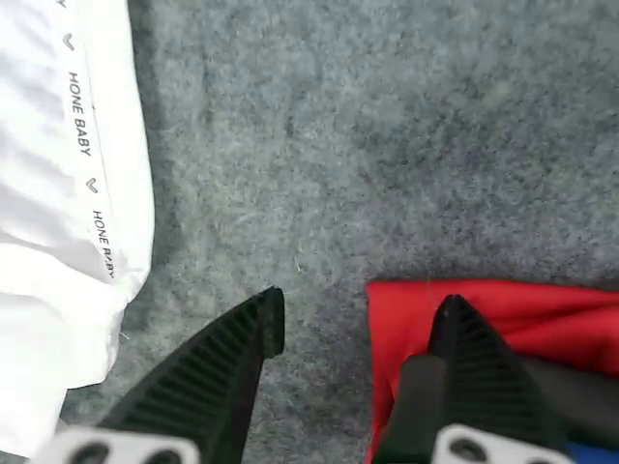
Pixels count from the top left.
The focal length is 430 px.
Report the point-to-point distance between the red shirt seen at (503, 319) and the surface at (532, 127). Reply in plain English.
roughly 0.077m
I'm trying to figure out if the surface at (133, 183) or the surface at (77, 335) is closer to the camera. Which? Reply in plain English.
The surface at (133, 183) is nearer the lens.
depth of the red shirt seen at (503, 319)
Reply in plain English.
Depth: 0.179m.
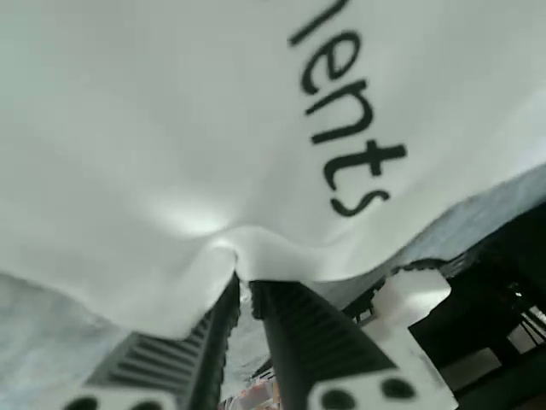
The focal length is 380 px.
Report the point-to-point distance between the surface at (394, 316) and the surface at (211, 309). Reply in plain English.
roughly 0.115m
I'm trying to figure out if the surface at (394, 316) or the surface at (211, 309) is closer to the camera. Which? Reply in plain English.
The surface at (211, 309) is nearer the lens.
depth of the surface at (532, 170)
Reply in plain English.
Depth: 0.166m.
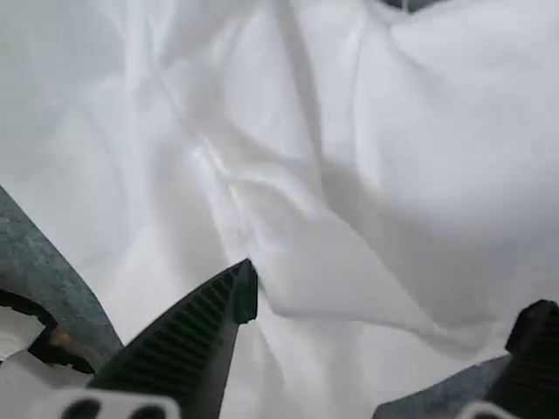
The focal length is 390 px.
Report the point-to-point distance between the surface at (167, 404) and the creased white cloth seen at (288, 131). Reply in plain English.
roughly 0.080m
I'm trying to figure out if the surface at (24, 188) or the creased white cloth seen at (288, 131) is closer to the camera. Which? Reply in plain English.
The creased white cloth seen at (288, 131) is nearer the lens.
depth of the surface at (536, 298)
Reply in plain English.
Depth: 0.133m.
